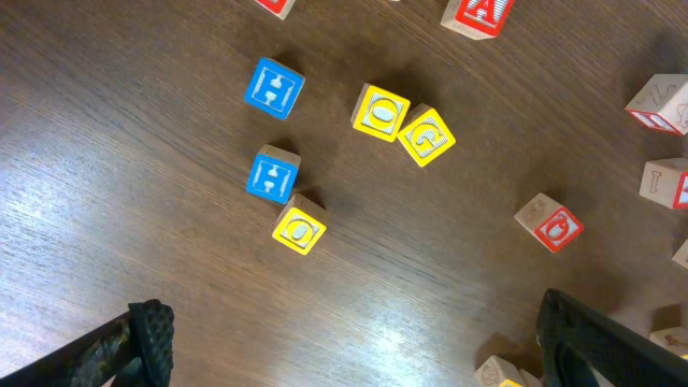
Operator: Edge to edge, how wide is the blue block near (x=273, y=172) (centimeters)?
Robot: The blue block near (x=273, y=172): about 3.0 centimeters.
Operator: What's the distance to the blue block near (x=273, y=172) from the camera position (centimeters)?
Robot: It's about 24.4 centimeters away.
